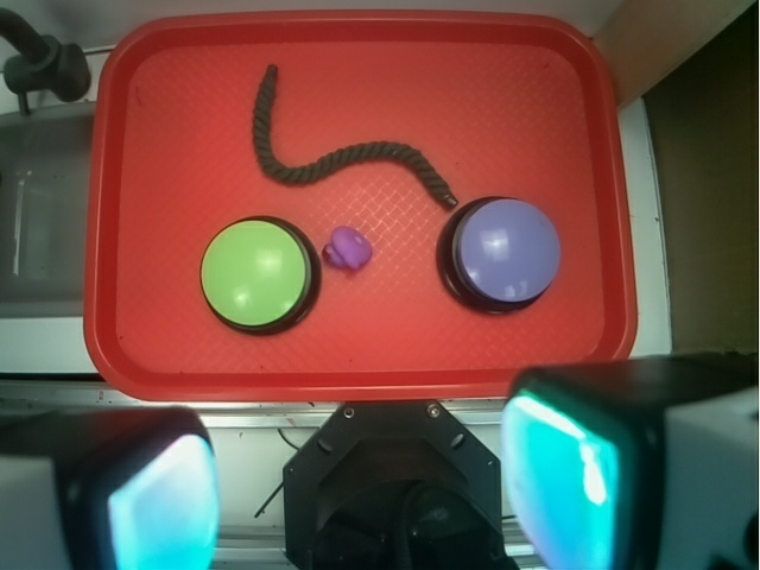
**Grasp planning: width of the green button at pixel (252, 273)? Spell it out.**
seven centimetres

**The purple-blue domed button at pixel (505, 251) vs the red tray at pixel (571, 143), which is nearer the lens?**
the purple-blue domed button

**What is the distance between the red tray at pixel (571, 143) and the green button at pixel (252, 273), measured point to point? Spell it out.**
twenty-seven centimetres

**Estimate the camera's range to the green button at pixel (252, 273). Spell it out.**
twenty-six centimetres

